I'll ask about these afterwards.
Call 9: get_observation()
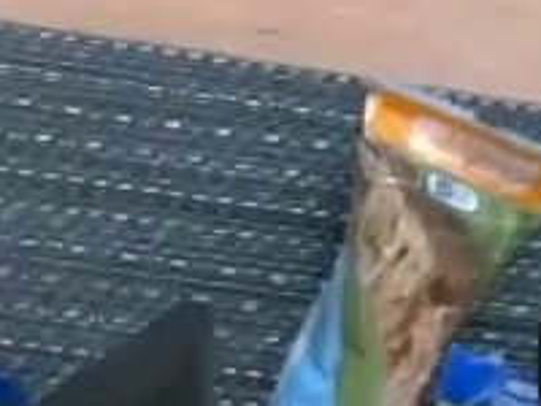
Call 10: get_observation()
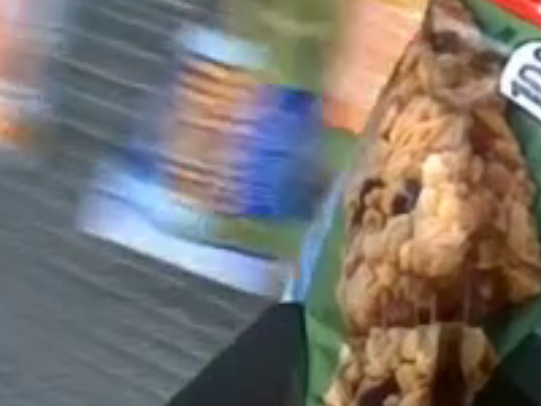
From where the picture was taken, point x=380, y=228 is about 0.088 m away.
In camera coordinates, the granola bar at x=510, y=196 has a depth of 0.083 m.
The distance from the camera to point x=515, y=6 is 0.085 m.
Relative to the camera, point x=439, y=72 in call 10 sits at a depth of 0.088 m.
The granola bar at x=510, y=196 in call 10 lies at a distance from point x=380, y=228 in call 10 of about 0.013 m.
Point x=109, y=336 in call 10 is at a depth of 0.225 m.
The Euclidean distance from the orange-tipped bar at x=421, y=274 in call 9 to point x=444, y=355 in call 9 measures 0.020 m.
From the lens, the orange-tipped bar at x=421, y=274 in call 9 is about 0.182 m away.
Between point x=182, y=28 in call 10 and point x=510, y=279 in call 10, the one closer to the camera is point x=510, y=279 in call 10.
